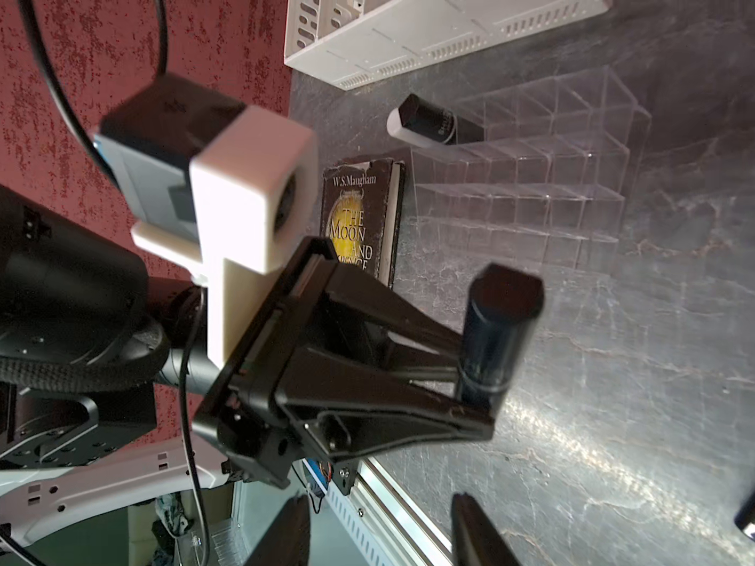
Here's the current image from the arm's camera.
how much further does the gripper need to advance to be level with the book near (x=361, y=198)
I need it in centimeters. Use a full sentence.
The forward offset of the book near (x=361, y=198) from the gripper's fingertips along the gripper's pointing direction is 37.4 centimeters.

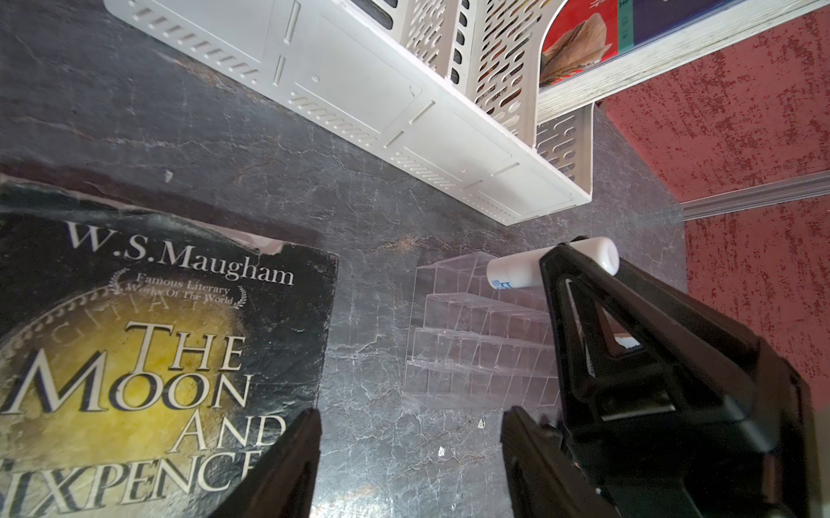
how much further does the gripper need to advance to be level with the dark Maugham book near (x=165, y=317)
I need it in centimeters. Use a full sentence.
The forward offset of the dark Maugham book near (x=165, y=317) from the gripper's fingertips along the gripper's pointing direction is 4.9 centimeters.

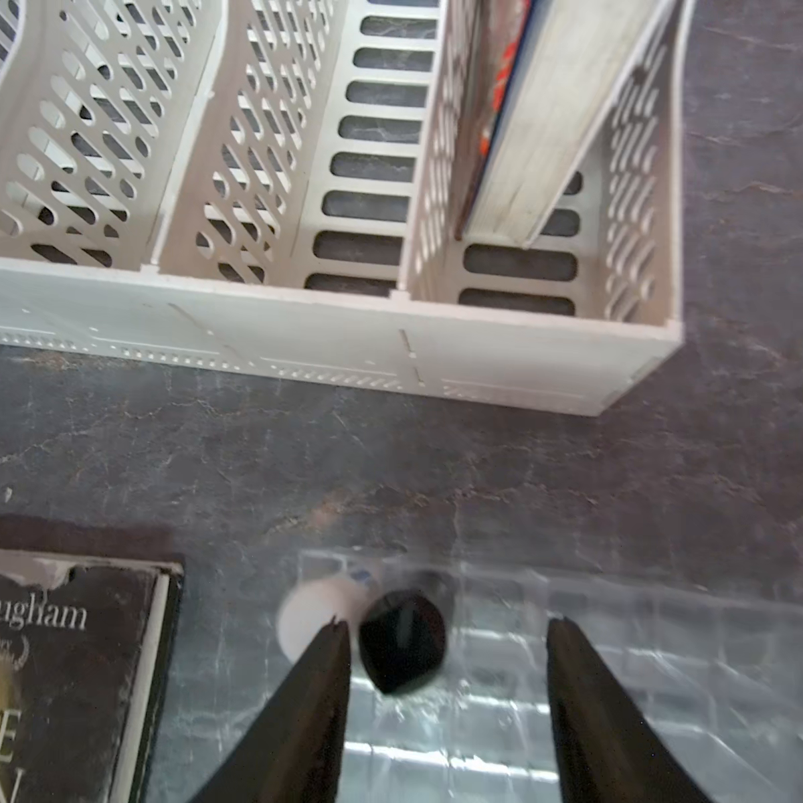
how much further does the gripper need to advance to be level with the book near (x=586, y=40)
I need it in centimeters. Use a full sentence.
The forward offset of the book near (x=586, y=40) from the gripper's fingertips along the gripper's pointing direction is 10.0 centimeters.

